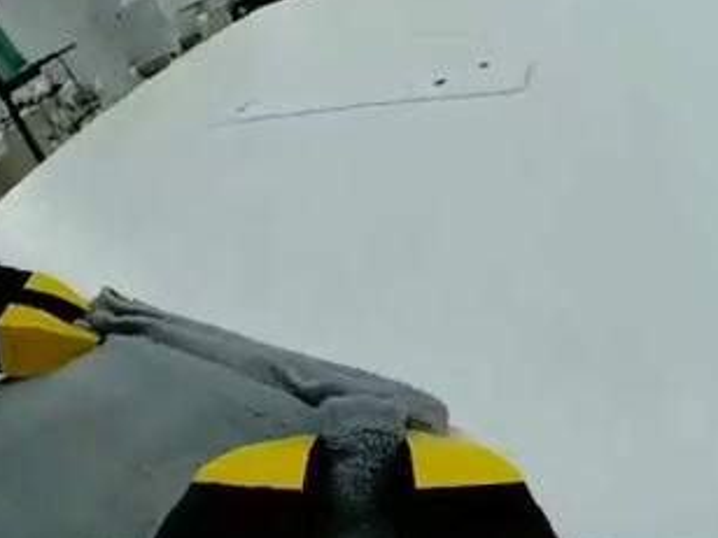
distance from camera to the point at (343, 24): 57.3 cm
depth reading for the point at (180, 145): 43.4 cm
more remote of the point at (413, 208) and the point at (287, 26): The point at (287, 26)
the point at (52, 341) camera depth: 18.4 cm
